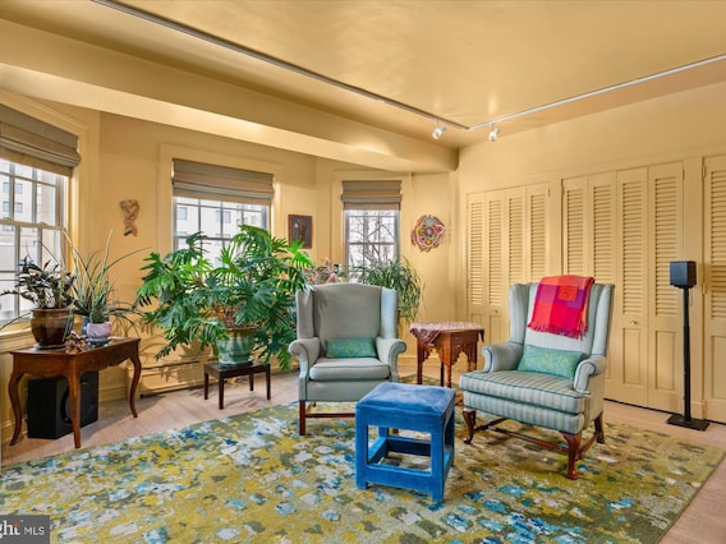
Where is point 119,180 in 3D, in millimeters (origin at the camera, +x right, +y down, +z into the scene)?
(-2270, -853, 4150)

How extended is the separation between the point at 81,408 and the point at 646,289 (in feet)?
15.4

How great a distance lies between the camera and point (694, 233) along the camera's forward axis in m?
3.53

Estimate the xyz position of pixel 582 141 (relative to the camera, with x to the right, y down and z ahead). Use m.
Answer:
(2.11, -1.26, 4.20)

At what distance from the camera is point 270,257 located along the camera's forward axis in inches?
169

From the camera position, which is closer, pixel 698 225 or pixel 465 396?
pixel 465 396

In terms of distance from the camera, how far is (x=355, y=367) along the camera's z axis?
3.21 meters

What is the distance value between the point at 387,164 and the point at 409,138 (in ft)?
1.23

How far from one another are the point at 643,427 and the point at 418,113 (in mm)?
3228

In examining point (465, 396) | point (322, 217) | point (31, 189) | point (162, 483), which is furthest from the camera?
point (322, 217)

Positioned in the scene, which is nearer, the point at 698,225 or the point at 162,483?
the point at 162,483

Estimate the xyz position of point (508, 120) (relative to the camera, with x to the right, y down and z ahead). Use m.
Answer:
(1.43, -1.49, 4.32)

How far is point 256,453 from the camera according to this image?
2849 millimetres

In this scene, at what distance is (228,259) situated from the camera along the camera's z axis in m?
4.13

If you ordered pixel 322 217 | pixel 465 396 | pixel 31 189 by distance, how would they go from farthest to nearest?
pixel 322 217
pixel 31 189
pixel 465 396

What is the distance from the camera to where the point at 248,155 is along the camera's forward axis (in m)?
4.98

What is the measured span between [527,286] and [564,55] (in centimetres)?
167

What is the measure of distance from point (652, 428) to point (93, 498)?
12.2 ft

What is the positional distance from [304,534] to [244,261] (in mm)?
2710

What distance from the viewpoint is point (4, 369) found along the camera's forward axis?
10.5 feet

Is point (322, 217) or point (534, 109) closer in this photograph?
point (534, 109)

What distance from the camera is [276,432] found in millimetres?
3232

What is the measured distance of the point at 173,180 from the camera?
175 inches
